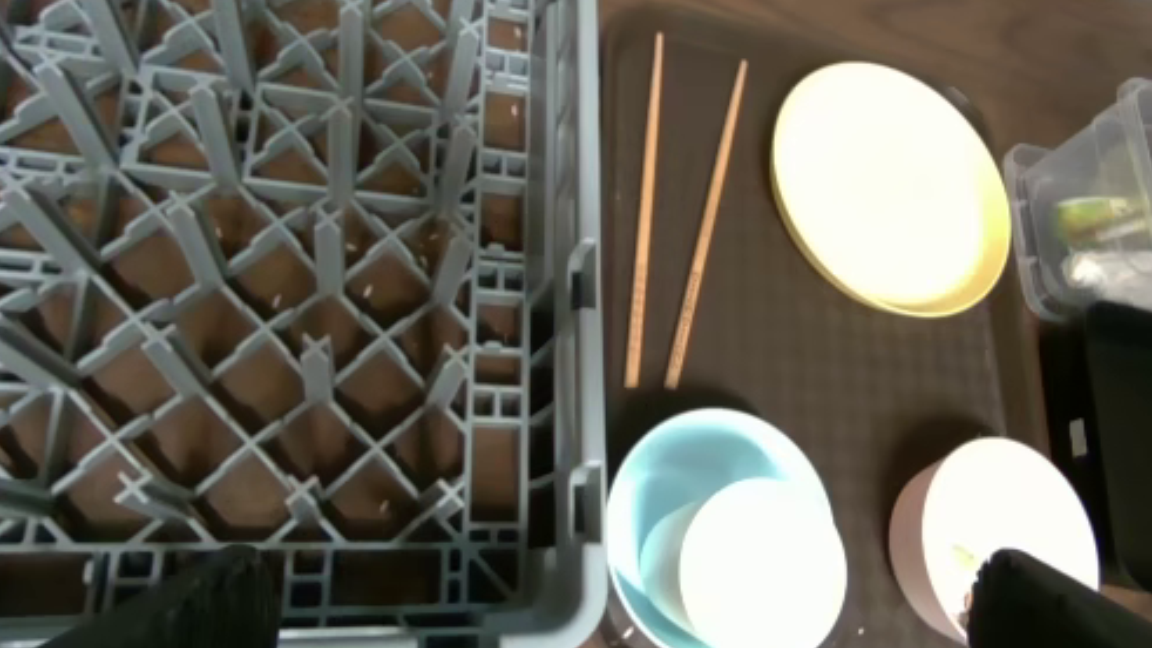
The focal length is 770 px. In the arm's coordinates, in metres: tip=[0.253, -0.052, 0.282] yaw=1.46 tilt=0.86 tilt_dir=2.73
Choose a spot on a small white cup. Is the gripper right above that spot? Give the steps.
Small white cup: pixel (740, 557)
Going straight down, the gripper lands at: (407, 599)
Gap right in the picture ≈ 0.127 m
Gap up in the picture ≈ 0.017 m
Picture right, in the arm's axes = (cos(yaw), sin(yaw)) = (cos(1.46), sin(1.46)) = (0.111, 0.994)
Picture up, in the arm's axes = (-sin(yaw), cos(yaw)) = (-0.994, 0.111)
Move = gap right × picture right + gap up × picture up = 0.127 × (0.111, 0.994) + 0.017 × (-0.994, 0.111) = (-0.003, 0.128) m
Goal = tip + move = (0.253, -0.052) + (-0.003, 0.128) = (0.250, 0.076) m
Distance to move = √((-0.003)² + 0.128²) = 0.128 m
Lined up (within 0.02 m)? 0.128 ≥ 0.02, so no
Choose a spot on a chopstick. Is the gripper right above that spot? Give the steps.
Chopstick: pixel (730, 125)
Going straight down, the gripper lands at: (407, 599)
Gap right in the picture ≈ 0.177 m
Gap up in the picture ≈ 0.290 m
Picture right, in the arm's axes = (cos(yaw), sin(yaw)) = (cos(1.46), sin(1.46)) = (0.111, 0.994)
Picture up, in the arm's axes = (-sin(yaw), cos(yaw)) = (-0.994, 0.111)
Move = gap right × picture right + gap up × picture up = 0.177 × (0.111, 0.994) + 0.290 × (-0.994, 0.111) = (-0.269, 0.208) m
Goal = tip + move = (0.253, -0.052) + (-0.269, 0.208) = (-0.016, 0.156) m
Distance to move = √((-0.269)² + 0.208²) = 0.340 m
Lined up (within 0.02 m)? 0.340 ≥ 0.02, so no
